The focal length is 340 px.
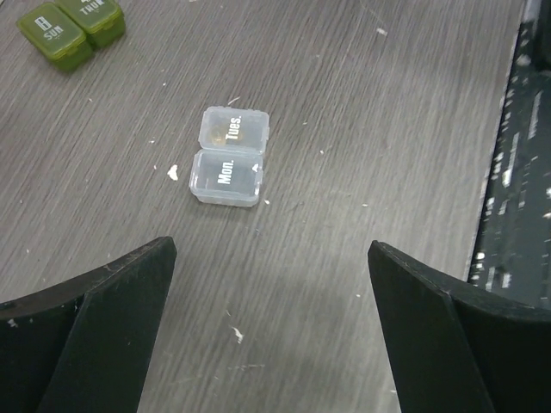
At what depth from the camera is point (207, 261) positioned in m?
0.20

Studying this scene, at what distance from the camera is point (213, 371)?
0.18 metres

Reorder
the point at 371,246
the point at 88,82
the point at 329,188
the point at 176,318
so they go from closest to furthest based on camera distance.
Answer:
the point at 371,246
the point at 176,318
the point at 329,188
the point at 88,82

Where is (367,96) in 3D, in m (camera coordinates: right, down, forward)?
(0.063, -0.077, 0.233)

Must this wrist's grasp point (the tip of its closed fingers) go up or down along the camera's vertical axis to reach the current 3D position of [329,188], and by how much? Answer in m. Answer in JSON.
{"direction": "up", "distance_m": 0.029}

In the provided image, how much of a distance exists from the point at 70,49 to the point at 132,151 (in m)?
0.08

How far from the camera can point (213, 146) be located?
7.69 inches

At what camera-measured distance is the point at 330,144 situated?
0.22 m

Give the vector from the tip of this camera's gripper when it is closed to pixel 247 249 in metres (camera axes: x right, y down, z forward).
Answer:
(-0.014, 0.008, 0.052)

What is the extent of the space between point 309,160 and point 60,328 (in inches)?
6.81

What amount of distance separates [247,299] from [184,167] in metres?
0.09

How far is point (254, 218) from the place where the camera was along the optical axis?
207mm

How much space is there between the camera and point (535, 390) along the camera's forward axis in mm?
60

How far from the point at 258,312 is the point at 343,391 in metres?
0.06

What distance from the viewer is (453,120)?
22.9cm

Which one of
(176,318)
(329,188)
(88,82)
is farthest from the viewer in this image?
(88,82)

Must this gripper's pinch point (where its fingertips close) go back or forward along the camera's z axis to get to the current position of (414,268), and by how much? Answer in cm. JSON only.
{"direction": "back", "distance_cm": 4.2}

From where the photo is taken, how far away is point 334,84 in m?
0.23

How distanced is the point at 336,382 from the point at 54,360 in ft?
0.50

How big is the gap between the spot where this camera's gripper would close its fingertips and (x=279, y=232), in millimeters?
55

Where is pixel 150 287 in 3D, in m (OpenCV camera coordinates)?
(-0.044, 0.028, 0.119)

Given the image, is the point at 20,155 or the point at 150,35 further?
the point at 150,35

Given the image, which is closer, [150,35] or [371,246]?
[371,246]

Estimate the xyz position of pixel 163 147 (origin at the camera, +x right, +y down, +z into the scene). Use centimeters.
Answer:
(-7.3, -3.9, 22.0)

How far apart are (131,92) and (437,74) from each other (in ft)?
0.71

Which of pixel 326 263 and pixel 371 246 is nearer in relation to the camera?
pixel 371 246

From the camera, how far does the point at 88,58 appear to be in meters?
0.24
